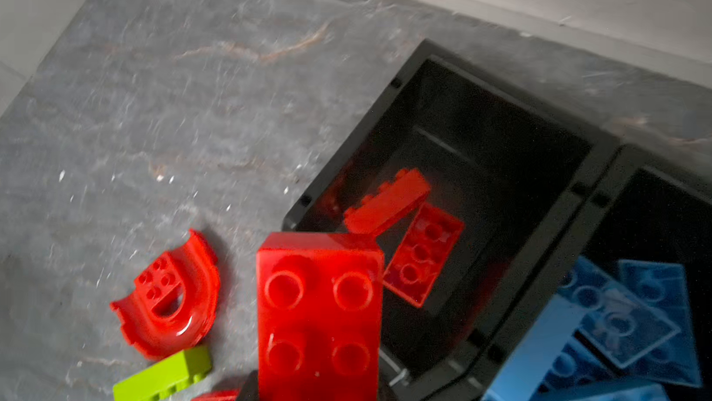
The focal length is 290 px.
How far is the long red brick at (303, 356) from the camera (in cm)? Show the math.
Real span ≈ 3.0 cm
Edge pixels: (259, 356), (378, 356)
Apparent span = 378 - 259 = 119 px
Distance from the camera = focal length * real span / apparent span = 290 * 3.0 / 119 = 7.3 cm
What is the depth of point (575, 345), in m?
0.17
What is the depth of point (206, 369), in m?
0.24
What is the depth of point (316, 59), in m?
0.29
